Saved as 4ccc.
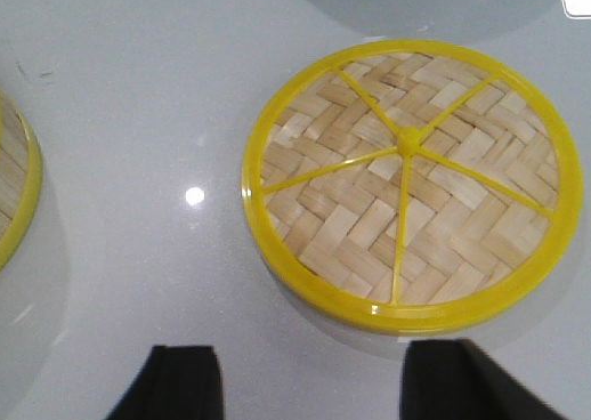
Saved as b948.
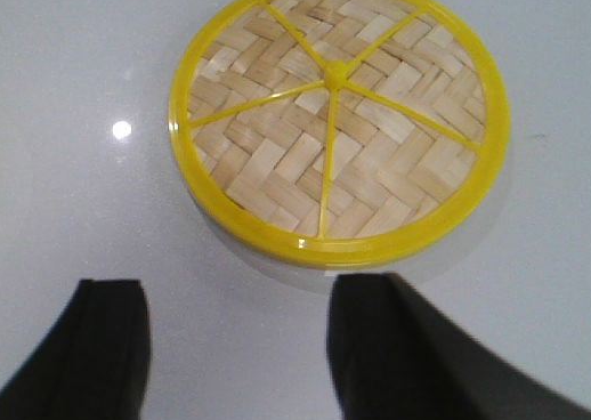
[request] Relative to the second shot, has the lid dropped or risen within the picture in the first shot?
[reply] dropped
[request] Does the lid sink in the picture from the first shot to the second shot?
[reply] no
